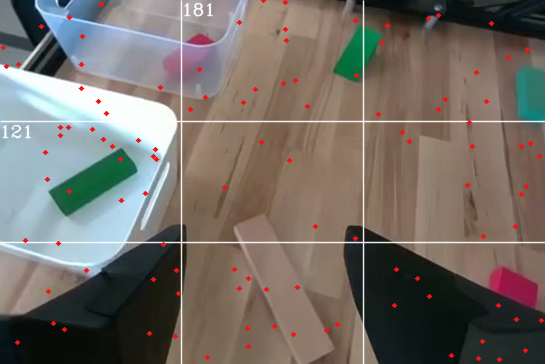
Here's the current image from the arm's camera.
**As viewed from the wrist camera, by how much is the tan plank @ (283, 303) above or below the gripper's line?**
0.134 meters down

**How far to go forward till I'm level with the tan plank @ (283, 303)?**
0.143 meters

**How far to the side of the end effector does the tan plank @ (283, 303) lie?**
0.025 meters to the right

